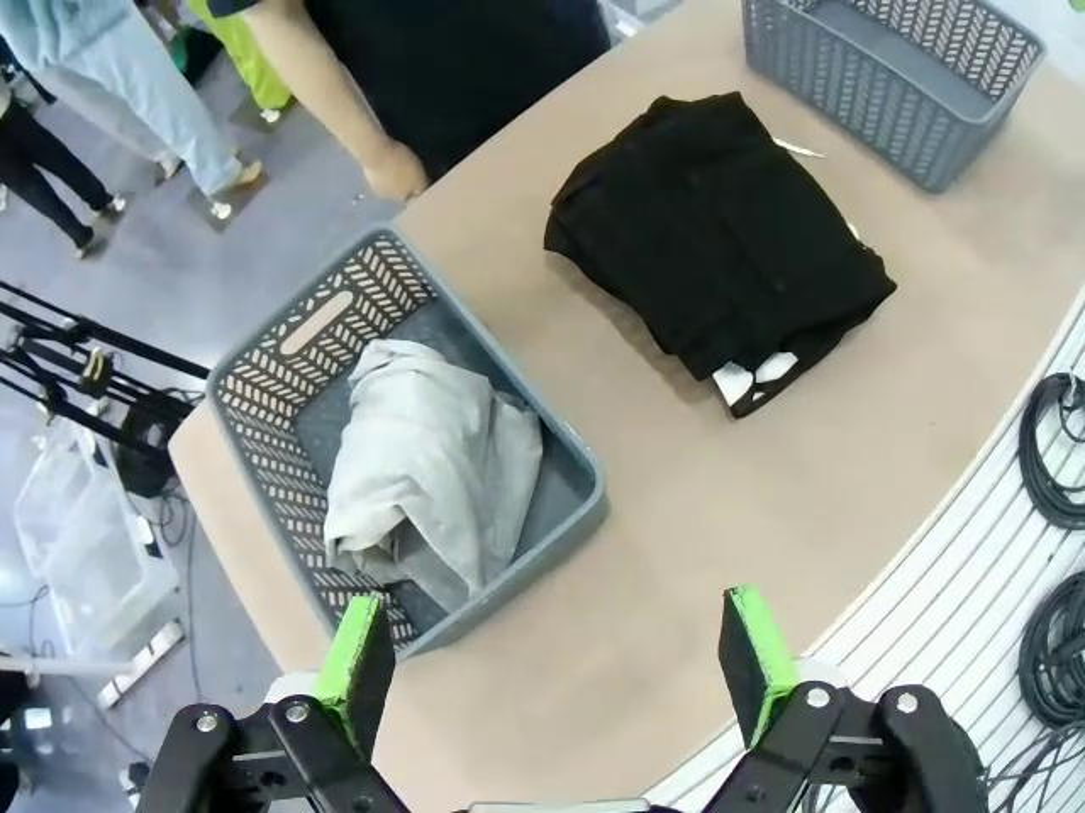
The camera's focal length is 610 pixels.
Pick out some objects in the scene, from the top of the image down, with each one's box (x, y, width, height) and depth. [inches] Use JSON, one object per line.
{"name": "gray plastic basket", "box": [743, 0, 303, 191], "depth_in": 21.6}
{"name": "folded black garment", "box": [544, 93, 351, 324], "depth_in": 18.7}
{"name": "gray plastic basket", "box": [209, 229, 396, 428], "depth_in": 22.4}
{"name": "light gray cloth", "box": [324, 340, 218, 271], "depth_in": 16.9}
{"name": "coiled black cable", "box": [1019, 373, 66, 157], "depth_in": 21.2}
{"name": "clear plastic bin", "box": [14, 422, 164, 233], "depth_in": 66.2}
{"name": "white power strip", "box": [97, 622, 88, 88], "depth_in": 59.9}

